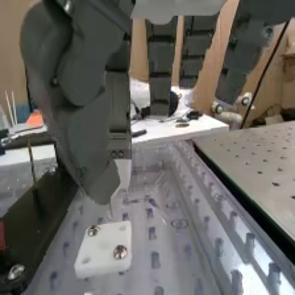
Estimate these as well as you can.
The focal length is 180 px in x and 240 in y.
### The small white block at pixel (106, 249) — how wide is it in reality?
From the image, the width of the small white block at pixel (106, 249) is estimated at 4.0 cm.

### What is the distance between the camera and the small white block at pixel (106, 249)?
Relative to the camera, the small white block at pixel (106, 249) sits at a depth of 13.4 cm.

